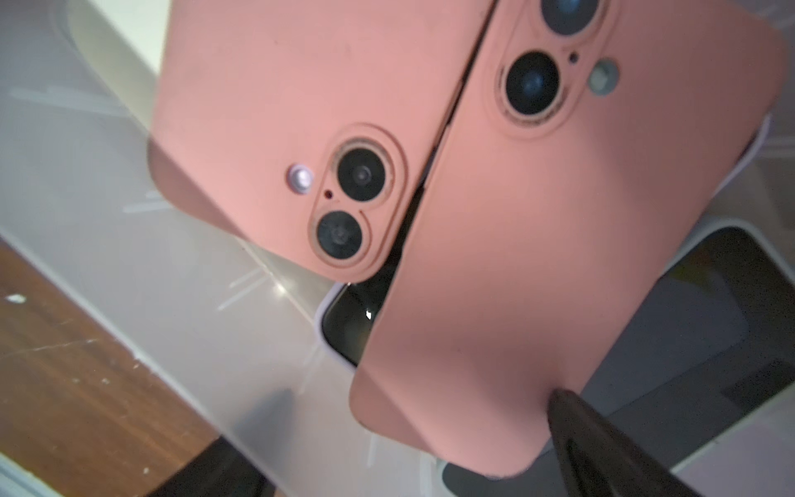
**If the hand keeps moving straight where it points, how far until the fingertips are level with the pink-cased phone @ [307, 94], in centimetres? Tell me briefly.**
1.2 centimetres from the fingertips.

**Is my end effector aligned on the pink-cased phone @ [307, 94] inside 4 centimetres? Reply YES or NO.**
NO

